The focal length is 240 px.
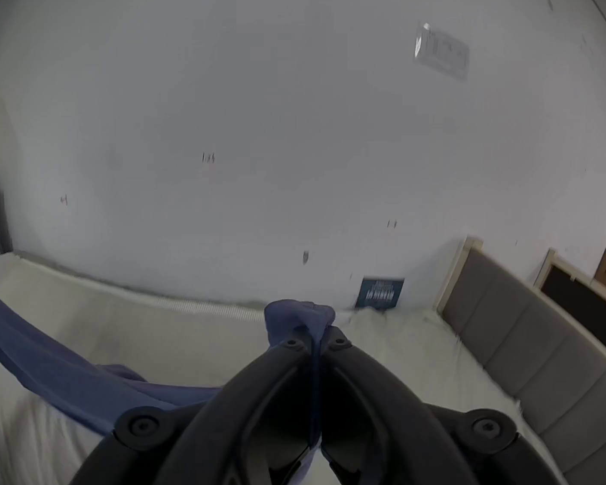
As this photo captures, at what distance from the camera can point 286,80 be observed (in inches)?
22.24

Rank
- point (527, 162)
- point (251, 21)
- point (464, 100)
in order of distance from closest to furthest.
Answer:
point (251, 21), point (464, 100), point (527, 162)

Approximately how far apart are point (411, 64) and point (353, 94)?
0.221m

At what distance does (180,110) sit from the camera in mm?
573

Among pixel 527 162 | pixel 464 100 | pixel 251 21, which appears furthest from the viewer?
pixel 527 162

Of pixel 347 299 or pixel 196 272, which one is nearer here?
pixel 196 272

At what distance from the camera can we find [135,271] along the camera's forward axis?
0.761 metres

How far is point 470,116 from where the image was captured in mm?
615

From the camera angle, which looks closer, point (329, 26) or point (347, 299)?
point (329, 26)

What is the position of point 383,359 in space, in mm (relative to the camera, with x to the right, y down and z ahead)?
(219, 330, 610)

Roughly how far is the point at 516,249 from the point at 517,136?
0.535 metres

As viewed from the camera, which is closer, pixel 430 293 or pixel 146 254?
pixel 146 254

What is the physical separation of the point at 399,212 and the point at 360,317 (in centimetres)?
37.4

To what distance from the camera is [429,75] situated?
56.2cm

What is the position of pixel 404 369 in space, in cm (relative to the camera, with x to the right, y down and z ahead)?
(27.1, 35.4, 57.8)

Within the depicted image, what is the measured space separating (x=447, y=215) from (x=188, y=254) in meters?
0.895

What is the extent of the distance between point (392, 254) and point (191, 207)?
0.674 m

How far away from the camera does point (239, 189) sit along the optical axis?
0.682m

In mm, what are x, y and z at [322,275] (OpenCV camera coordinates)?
(65, 111, 816)

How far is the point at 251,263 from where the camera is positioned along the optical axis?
78.0 centimetres

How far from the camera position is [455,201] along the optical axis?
2.417 ft

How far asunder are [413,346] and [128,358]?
2.598ft

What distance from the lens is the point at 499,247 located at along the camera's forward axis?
839mm
